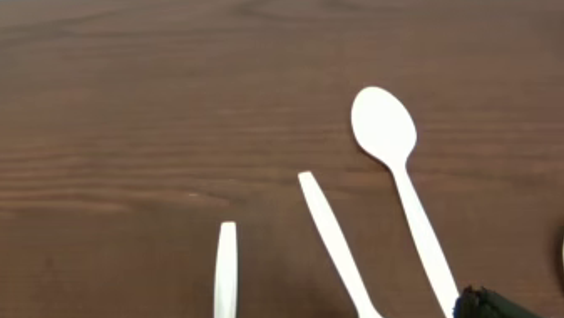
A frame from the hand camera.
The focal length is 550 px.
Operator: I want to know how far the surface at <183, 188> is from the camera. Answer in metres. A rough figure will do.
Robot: 0.34
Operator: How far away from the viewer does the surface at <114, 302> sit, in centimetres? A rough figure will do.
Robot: 28
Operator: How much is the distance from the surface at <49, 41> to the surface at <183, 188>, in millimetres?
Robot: 261
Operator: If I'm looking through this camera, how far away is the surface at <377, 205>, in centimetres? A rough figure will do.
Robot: 32
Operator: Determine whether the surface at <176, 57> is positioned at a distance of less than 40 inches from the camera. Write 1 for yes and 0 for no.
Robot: 1
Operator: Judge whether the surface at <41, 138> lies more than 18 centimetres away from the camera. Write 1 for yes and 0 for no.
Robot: 1
